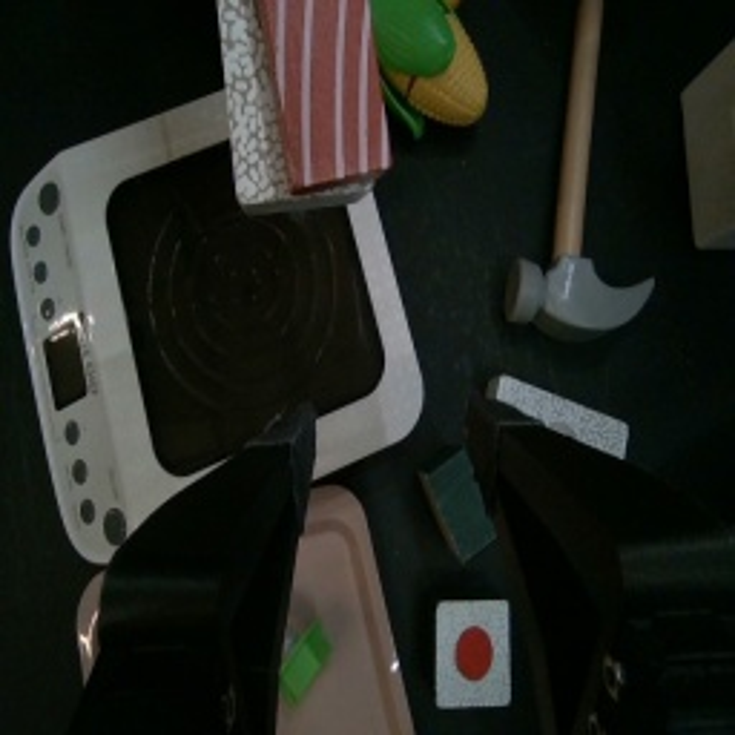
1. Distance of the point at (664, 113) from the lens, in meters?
around 0.271 m
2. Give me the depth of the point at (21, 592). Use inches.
around 8.2 in
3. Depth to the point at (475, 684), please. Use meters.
around 0.220 m
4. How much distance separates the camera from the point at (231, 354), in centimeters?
around 22.5 cm
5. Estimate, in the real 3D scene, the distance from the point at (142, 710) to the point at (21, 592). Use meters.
around 0.199 m
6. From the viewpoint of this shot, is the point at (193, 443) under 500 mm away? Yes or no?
yes
